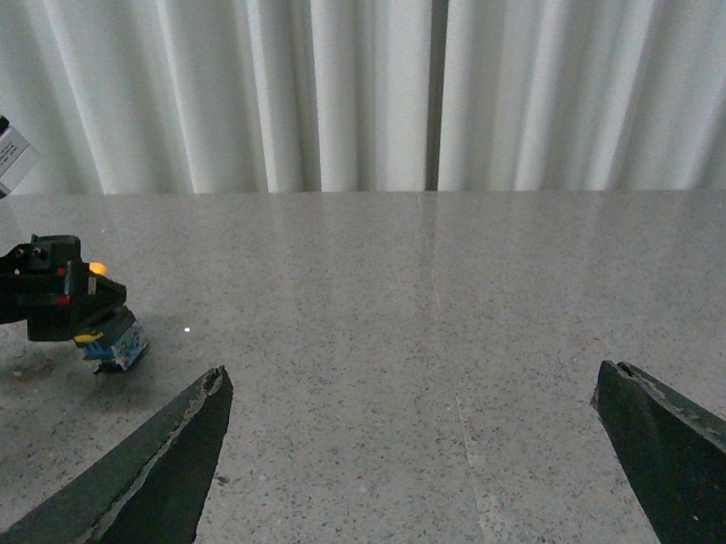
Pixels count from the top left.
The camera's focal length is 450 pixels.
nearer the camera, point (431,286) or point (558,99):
point (431,286)
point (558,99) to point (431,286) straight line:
37.5 cm
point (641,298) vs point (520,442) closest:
point (520,442)
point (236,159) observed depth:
70.3 cm
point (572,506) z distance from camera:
24.4 cm
